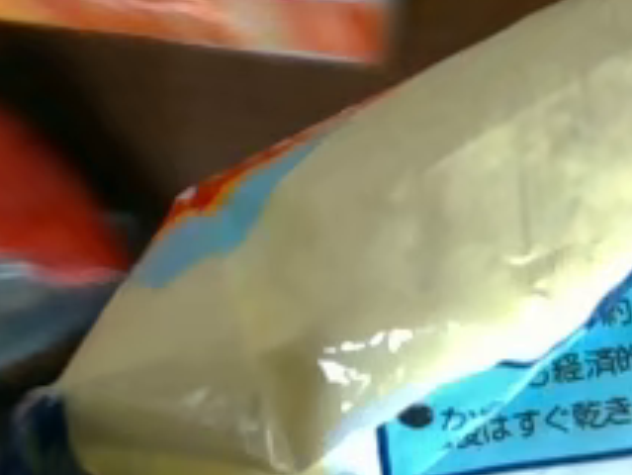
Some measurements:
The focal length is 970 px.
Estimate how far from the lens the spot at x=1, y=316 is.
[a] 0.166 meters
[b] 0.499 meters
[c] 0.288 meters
a
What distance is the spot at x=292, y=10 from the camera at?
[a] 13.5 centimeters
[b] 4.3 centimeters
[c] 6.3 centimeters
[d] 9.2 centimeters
a
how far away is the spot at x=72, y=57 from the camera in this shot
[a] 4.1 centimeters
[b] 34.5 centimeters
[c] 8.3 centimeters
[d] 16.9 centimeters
d
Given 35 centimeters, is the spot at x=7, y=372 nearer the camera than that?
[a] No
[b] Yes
b
